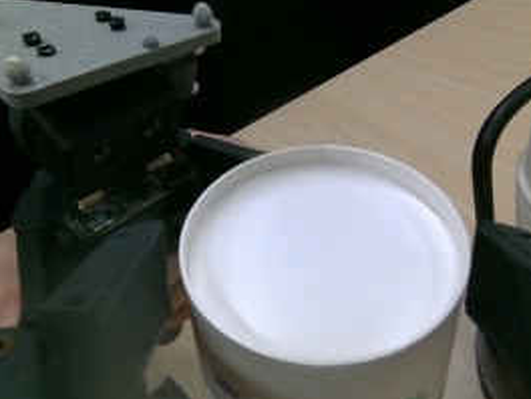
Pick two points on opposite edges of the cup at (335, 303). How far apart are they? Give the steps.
Actual size ~ 4.6 cm
Endpoints: (192, 303), (459, 303)
Apparent size = 459 - 192 = 267 px
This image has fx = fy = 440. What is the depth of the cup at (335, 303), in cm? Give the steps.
Distance = focal length * actual size / apparent size = 440 * 4.6 / 267 = 7.6 cm
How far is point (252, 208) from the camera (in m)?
0.091
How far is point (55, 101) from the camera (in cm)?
12.4
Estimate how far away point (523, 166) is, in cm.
13.8
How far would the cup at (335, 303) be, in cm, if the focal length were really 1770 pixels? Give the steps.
Distance = focal length * actual size / apparent size = 1770 * 4.6 / 267 = 30.5 cm
